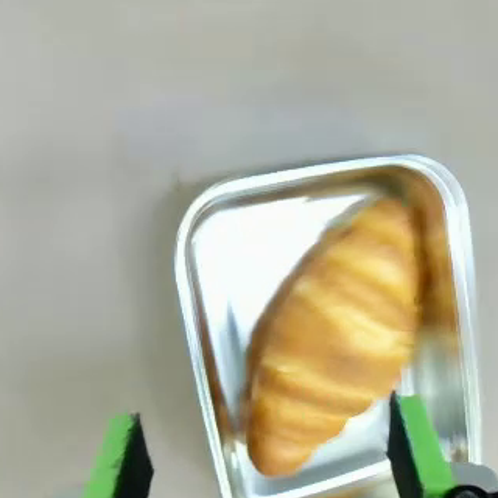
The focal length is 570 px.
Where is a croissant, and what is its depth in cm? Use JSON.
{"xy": [338, 327], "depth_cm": 25.0}
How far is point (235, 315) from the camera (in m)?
0.284
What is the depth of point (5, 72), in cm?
24.8
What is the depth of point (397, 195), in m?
0.279
